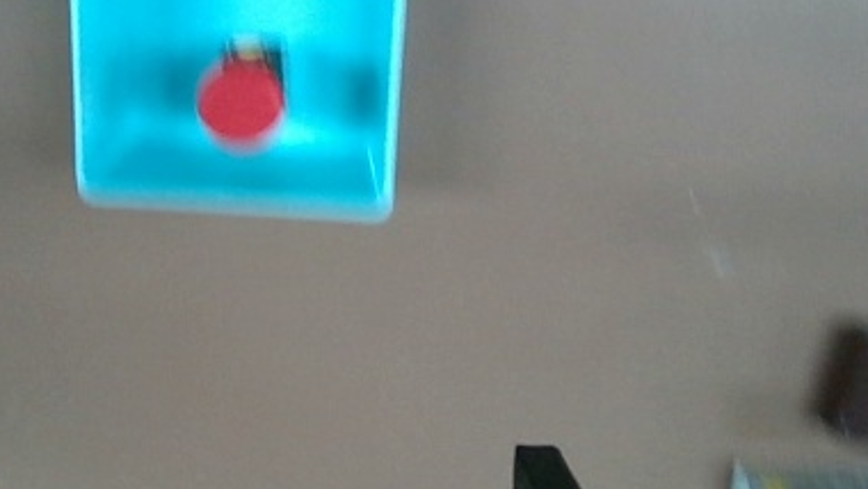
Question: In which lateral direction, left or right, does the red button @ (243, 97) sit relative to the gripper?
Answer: Left

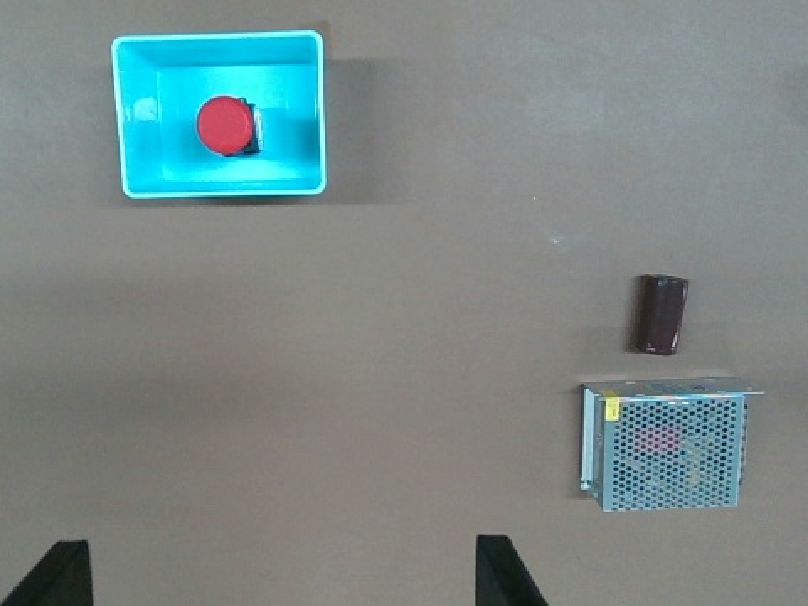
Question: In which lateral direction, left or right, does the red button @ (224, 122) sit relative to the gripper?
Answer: Left

